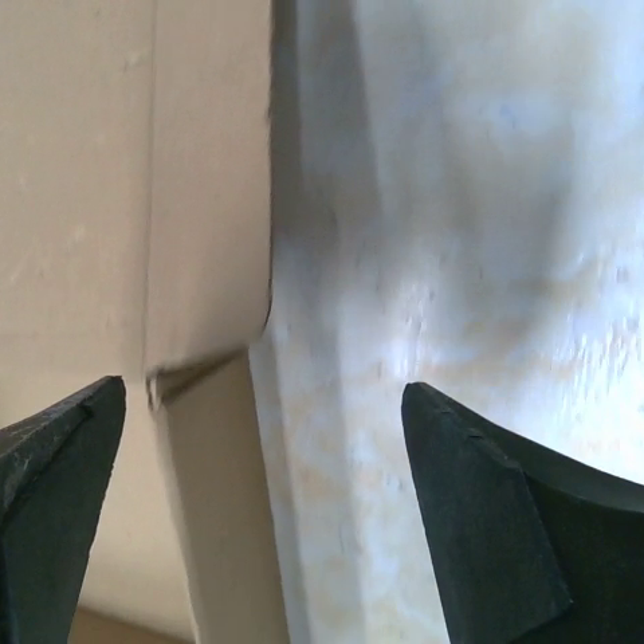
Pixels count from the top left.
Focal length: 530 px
Give me the fingertip distance to the box at 58,218. Measure in meters.
0.110 metres.
